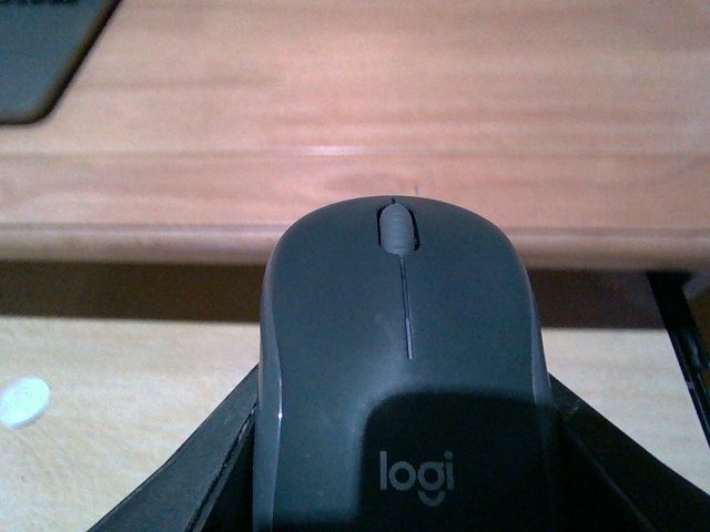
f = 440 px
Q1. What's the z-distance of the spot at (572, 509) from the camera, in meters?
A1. 0.075

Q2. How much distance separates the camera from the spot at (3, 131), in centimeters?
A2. 22.2

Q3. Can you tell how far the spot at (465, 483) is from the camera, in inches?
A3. 2.6

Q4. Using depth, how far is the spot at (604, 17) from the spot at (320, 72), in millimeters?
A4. 177

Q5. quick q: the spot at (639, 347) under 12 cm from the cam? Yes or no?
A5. no

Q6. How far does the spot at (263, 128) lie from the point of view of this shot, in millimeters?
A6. 216

